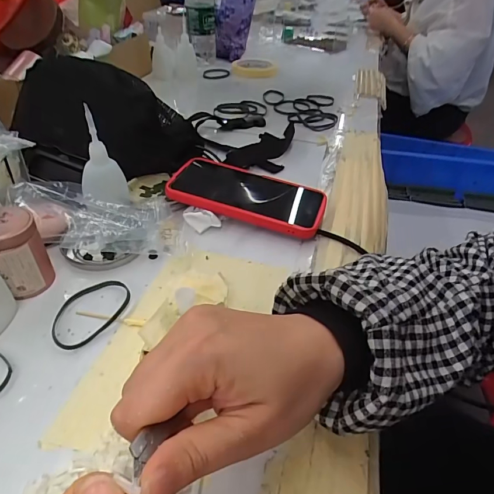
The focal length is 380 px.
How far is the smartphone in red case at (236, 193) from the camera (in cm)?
42.1
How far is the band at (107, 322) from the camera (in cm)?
30.7
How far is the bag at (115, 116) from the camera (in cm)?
45.4
